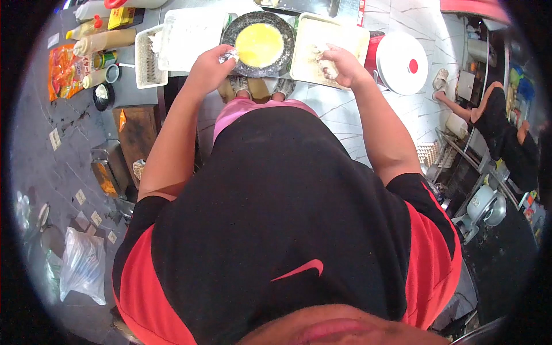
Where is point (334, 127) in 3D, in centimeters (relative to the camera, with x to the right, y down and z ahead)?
(49.0, -37.5, 154.8)

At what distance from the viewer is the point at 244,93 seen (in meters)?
1.232

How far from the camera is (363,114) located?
391 mm

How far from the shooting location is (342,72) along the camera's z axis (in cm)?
39.5

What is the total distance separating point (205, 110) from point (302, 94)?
828mm

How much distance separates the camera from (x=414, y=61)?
0.434 meters

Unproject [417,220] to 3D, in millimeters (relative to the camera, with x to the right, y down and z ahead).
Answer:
(162, 62, 157)

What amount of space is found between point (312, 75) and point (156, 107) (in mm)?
598

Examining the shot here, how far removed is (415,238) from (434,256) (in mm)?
36

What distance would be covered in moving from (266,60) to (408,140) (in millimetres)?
446

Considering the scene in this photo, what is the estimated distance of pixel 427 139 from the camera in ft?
5.159

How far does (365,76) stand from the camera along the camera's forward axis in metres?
0.355

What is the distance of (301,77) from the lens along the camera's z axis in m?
0.482

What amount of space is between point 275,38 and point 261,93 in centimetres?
95.3

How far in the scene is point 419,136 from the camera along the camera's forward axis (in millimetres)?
1574

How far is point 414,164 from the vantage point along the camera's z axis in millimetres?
287

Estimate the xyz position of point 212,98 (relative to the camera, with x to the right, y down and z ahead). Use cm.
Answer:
(-57.7, -58.2, 132.1)
